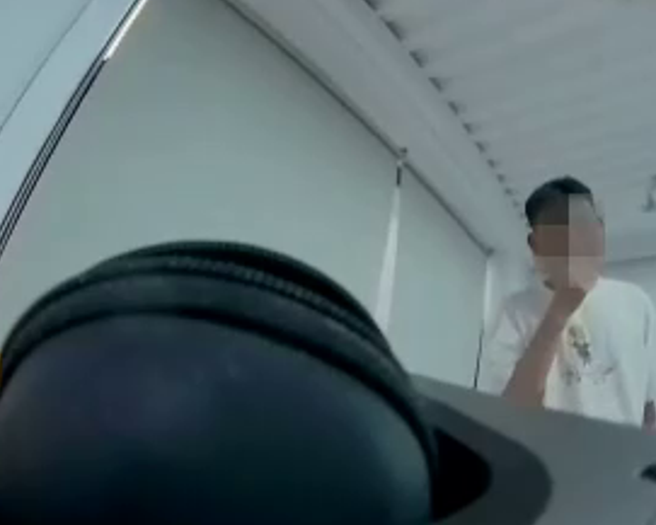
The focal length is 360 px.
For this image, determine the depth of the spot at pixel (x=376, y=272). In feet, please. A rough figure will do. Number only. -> 7
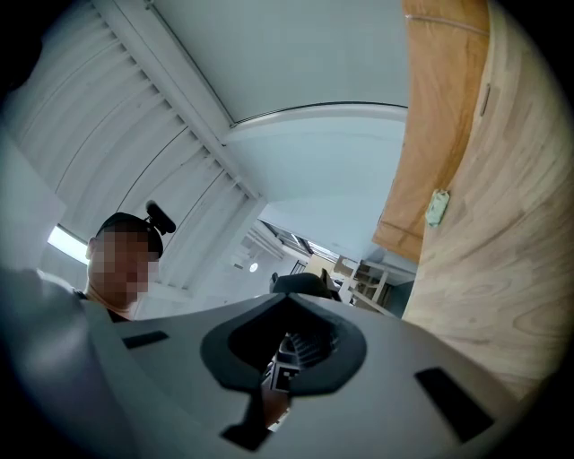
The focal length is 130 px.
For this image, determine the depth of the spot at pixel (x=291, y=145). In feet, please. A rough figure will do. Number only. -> 3
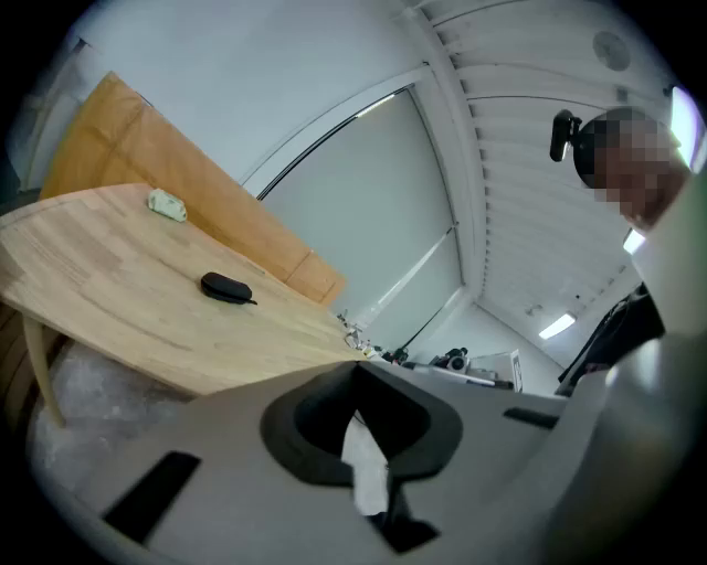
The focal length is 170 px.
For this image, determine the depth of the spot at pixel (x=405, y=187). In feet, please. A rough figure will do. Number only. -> 5
